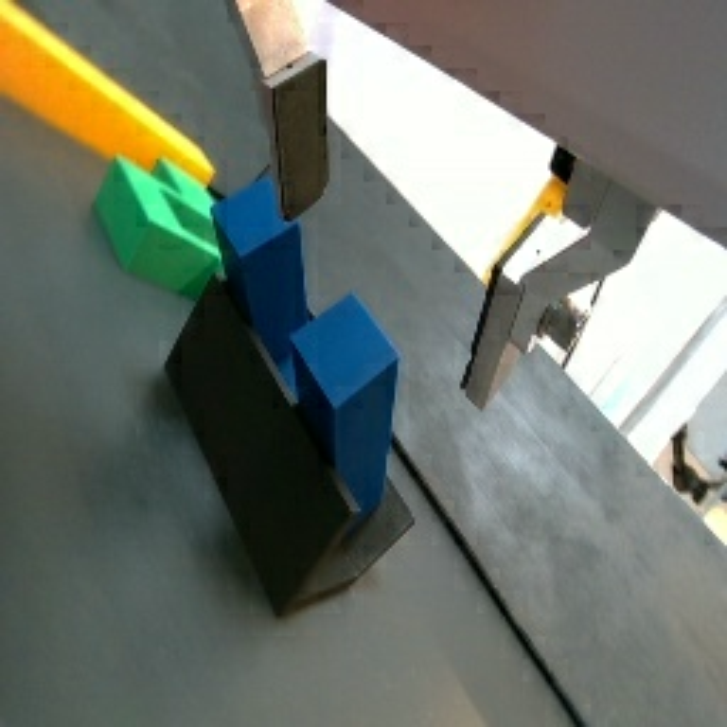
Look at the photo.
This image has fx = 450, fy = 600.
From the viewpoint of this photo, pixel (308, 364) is 16.3 cm away.
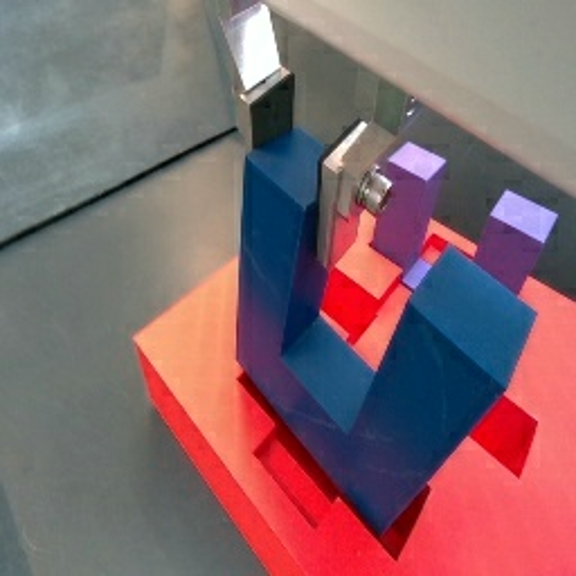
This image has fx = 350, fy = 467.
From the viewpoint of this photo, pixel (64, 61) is 39.2 cm away.
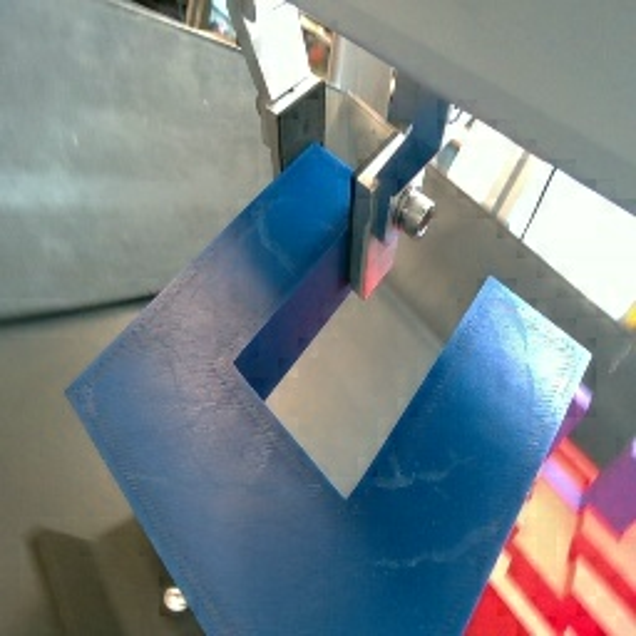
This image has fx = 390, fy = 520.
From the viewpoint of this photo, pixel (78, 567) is 18.5 cm away.
